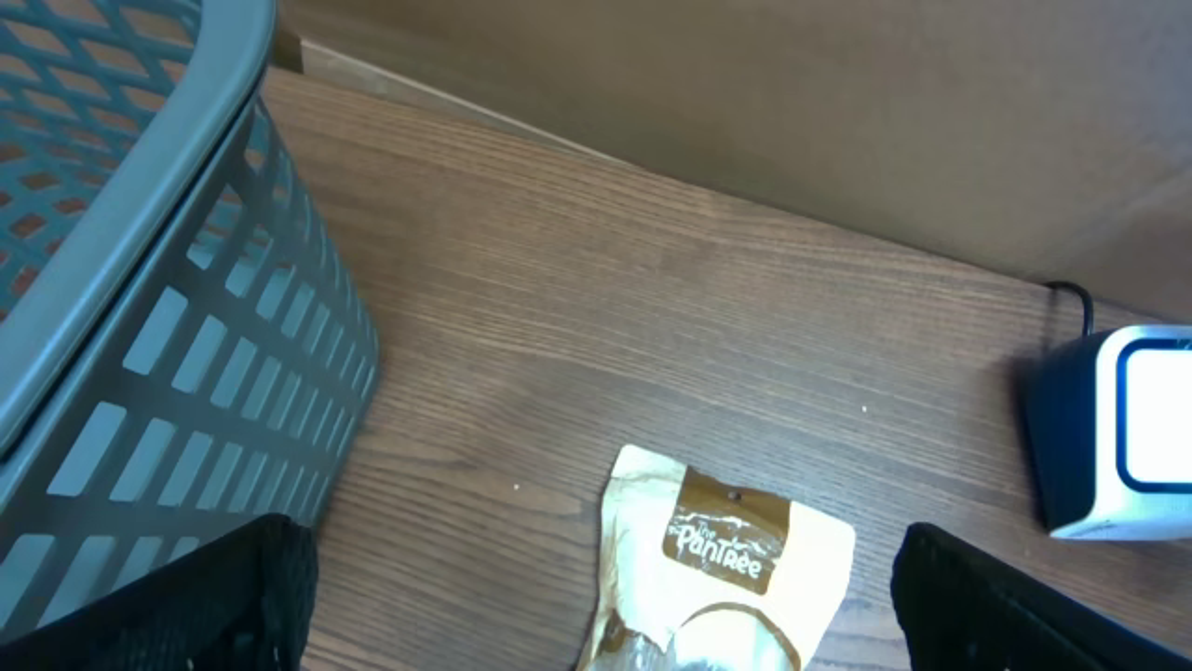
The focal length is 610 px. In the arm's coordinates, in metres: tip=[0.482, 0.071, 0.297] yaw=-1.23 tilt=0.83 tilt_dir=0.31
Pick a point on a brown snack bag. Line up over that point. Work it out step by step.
Brown snack bag: pixel (727, 560)
Spot straight below the gripper: (579, 570)
Gap right in the image ≈ 0.086 m
Gap up in the image ≈ 0.006 m
Image right, in the arm's axes = (cos(yaw), sin(yaw)) = (cos(-1.23), sin(-1.23)) = (0.334, -0.942)
Image up, in the arm's axes = (-sin(yaw), cos(yaw)) = (0.942, 0.334)
Move = gap right * image right + gap up * image up = 0.086 * (0.334, -0.942) + 0.006 * (0.942, 0.334) = (0.034, -0.079) m
Goal = tip + move = (0.482, 0.071) + (0.034, -0.079) = (0.516, -0.008) m
Distance to move = sqrt(0.034^2 + (-0.079)^2) = 0.086 m
Lined up before the move (within 0.02 m)? 0.086 >= 0.02, so no
